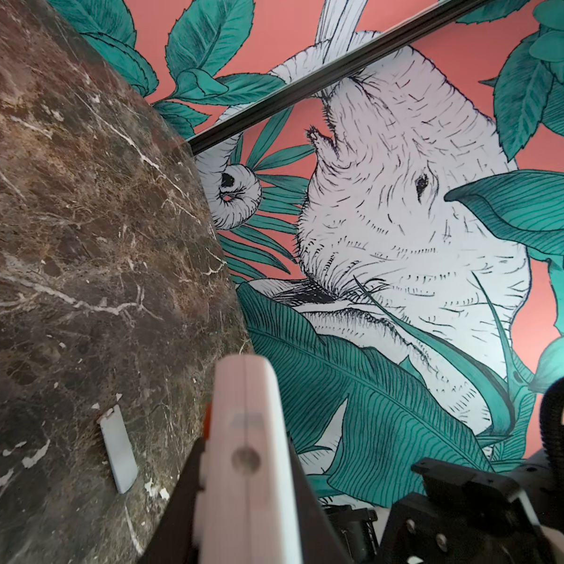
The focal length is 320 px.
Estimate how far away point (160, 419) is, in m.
0.33
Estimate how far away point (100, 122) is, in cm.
41.8
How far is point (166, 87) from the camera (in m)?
0.65
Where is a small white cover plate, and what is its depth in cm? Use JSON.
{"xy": [118, 452], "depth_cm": 25.7}
